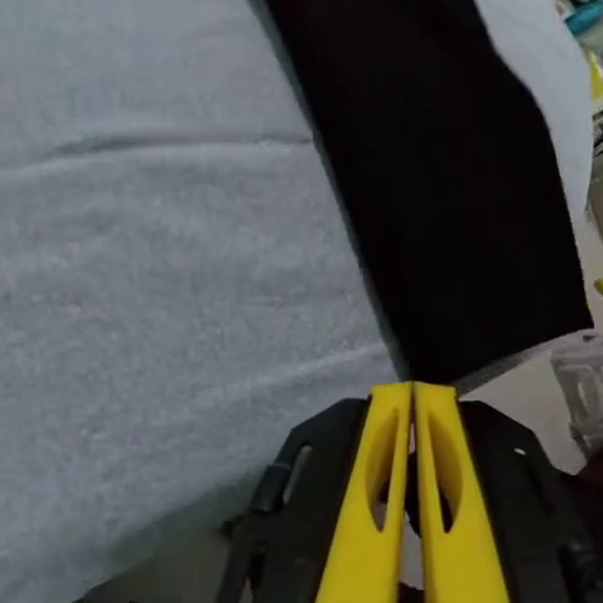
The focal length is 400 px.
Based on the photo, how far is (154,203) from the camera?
0.676ft

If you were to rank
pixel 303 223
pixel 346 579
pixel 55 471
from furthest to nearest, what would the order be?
pixel 303 223 → pixel 55 471 → pixel 346 579

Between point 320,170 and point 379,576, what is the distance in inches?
9.04

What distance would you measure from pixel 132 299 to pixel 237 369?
6.0cm

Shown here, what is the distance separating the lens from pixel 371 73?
0.889 feet

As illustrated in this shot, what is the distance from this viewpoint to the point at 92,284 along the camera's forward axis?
0.605ft

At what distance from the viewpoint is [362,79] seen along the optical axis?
26.6 centimetres

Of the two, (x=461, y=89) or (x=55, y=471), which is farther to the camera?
(x=461, y=89)

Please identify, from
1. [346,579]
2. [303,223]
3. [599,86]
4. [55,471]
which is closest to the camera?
[346,579]

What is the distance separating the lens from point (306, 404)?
202 millimetres

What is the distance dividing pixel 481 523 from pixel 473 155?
292mm

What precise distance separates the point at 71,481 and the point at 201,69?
0.234 m

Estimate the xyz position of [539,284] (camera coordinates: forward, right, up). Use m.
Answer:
(0.280, 0.182, 0.020)

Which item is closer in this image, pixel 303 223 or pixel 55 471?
pixel 55 471

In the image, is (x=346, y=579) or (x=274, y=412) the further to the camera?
(x=274, y=412)

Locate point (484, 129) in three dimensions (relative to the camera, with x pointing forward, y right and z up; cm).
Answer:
(30.4, 14.1, 15.0)

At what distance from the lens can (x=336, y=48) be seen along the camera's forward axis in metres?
0.266

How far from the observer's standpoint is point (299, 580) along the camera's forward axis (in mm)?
61

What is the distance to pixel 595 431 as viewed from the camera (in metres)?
1.475

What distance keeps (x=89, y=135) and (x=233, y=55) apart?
0.353 feet

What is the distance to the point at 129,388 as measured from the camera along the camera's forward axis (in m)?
0.176

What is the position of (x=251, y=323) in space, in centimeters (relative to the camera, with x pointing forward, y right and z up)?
(20.5, -2.5, -1.1)

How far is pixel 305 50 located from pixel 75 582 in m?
0.327
